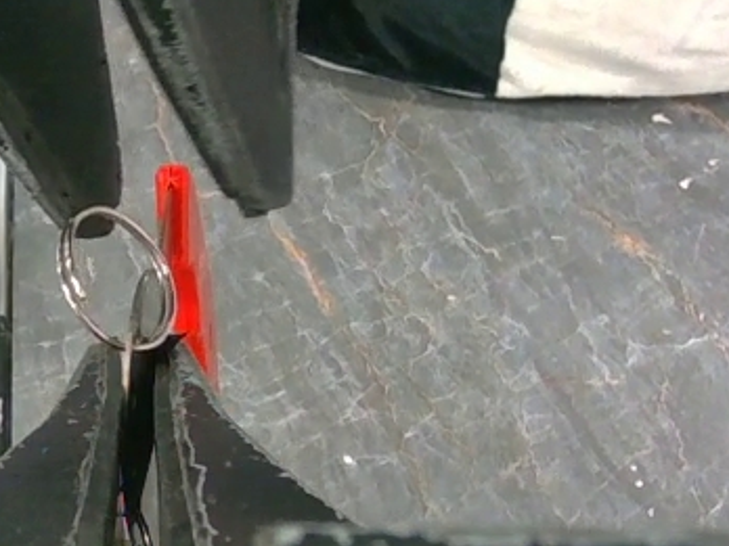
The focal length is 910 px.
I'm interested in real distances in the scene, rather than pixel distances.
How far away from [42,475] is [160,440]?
16mm

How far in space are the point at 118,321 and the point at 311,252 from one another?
111mm

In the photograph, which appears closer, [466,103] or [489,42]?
[489,42]

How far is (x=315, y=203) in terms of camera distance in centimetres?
51.5

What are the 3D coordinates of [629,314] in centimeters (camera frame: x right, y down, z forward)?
(13.0, 2.1, 50.4)

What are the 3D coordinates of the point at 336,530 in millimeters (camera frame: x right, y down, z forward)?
(-1, 10, 34)

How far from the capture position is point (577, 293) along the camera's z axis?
1.663 feet

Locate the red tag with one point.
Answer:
[181,268]

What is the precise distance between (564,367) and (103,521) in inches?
16.73

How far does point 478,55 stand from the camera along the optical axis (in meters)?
0.540

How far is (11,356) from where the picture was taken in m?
0.441

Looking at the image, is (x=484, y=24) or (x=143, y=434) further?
(x=484, y=24)

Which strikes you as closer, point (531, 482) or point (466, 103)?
point (531, 482)

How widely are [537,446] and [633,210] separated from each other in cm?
15.7

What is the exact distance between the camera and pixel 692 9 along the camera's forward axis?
1.664 ft

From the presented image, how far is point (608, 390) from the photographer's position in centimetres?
48.0

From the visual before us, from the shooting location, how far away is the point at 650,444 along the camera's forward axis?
1.535 feet

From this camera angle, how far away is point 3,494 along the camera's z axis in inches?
3.11
